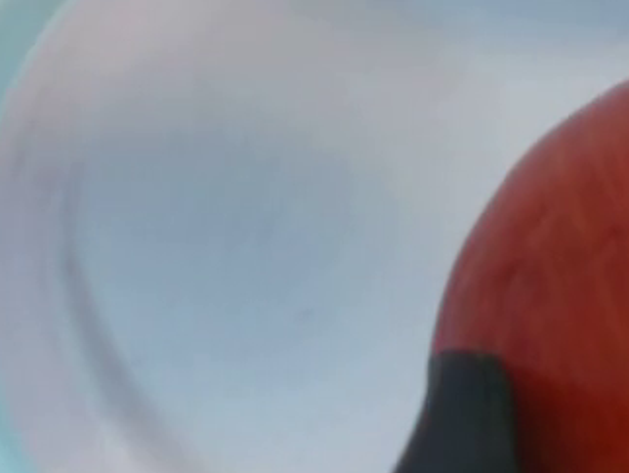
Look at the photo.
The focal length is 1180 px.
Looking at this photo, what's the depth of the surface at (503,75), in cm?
23.6cm
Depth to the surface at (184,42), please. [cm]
24.6cm
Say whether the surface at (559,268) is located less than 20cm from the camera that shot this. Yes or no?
Yes
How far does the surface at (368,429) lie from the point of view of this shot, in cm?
26.6cm
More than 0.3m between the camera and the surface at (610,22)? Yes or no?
No
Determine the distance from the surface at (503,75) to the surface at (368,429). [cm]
8.6cm
